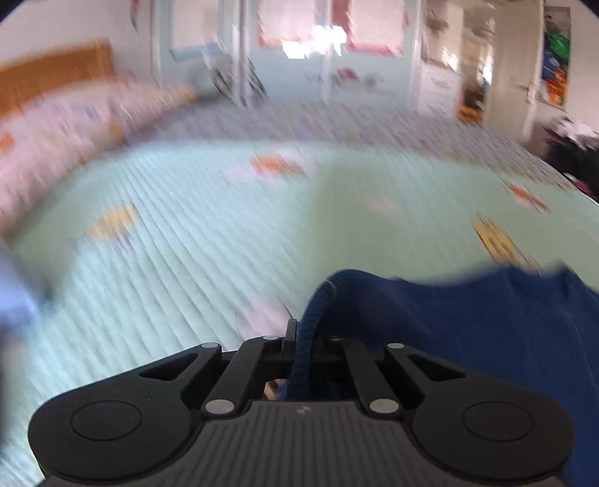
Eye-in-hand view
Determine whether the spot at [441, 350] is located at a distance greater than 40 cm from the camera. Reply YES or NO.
NO
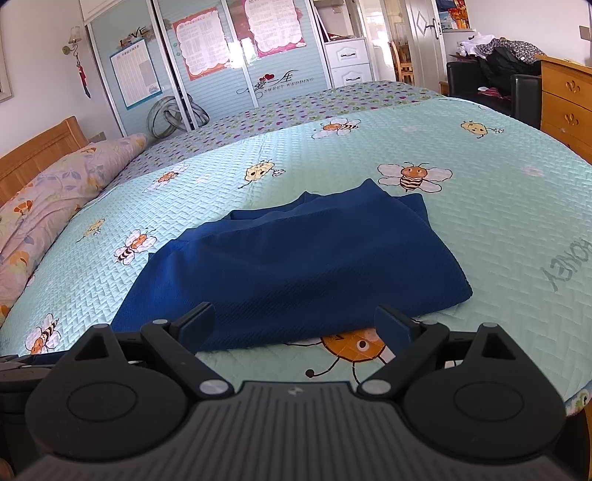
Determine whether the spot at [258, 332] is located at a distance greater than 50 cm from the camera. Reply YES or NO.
NO
